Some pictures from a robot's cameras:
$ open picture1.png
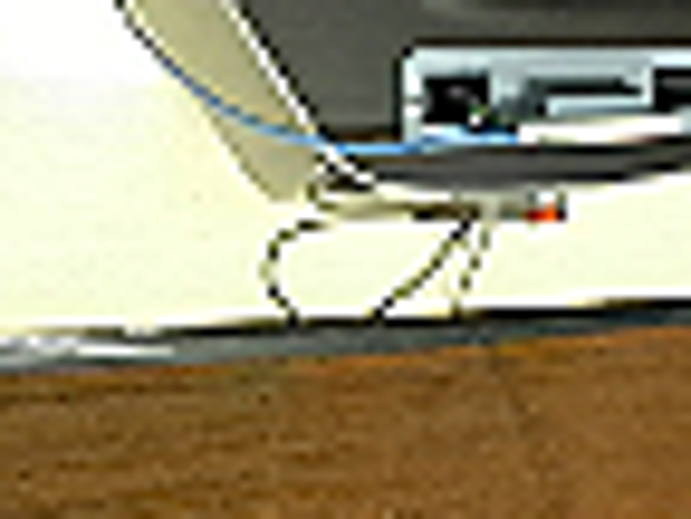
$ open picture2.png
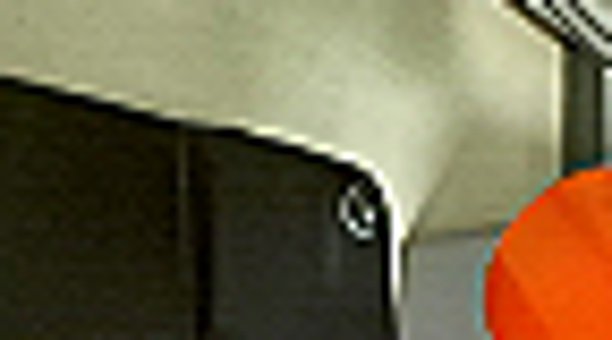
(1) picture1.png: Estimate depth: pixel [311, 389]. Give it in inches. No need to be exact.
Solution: 37 inches.
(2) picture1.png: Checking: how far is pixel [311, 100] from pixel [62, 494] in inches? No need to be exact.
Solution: 23 inches.
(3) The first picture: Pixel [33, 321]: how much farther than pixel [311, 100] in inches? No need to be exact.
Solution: 15 inches.
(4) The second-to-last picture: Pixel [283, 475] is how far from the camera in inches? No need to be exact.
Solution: 38 inches.
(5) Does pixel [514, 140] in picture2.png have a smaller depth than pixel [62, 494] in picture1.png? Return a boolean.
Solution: False
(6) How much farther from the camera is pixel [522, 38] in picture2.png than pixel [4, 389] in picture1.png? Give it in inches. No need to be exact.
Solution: 30 inches.
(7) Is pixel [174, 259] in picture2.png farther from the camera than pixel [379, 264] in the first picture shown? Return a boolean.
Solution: False
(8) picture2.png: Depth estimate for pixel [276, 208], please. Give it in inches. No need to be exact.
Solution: 29 inches.
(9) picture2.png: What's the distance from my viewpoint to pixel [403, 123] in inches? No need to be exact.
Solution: 51 inches.
